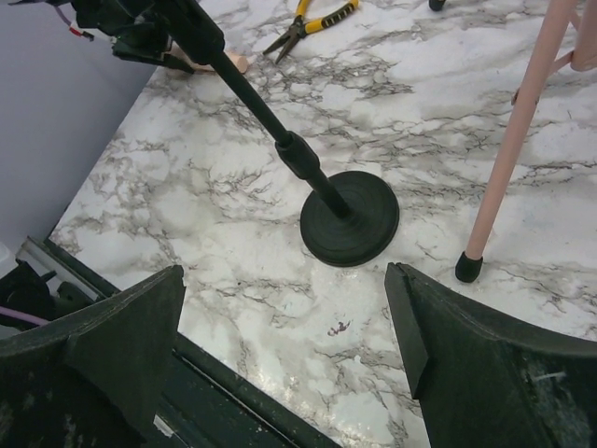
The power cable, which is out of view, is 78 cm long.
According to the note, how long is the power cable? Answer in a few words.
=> 78 cm
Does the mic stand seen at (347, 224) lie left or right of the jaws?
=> right
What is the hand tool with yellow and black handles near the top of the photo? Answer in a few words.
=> A pair of pliers
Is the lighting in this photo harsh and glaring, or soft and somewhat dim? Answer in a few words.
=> Soft and somewhat dim
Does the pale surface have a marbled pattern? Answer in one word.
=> Yes
